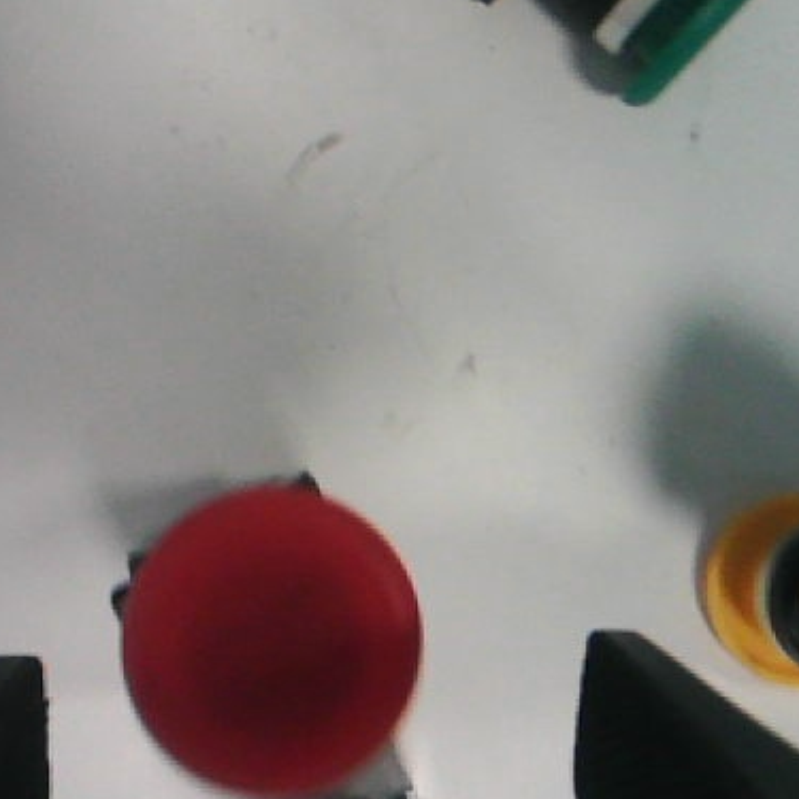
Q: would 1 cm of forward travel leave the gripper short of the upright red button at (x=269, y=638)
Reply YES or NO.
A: YES
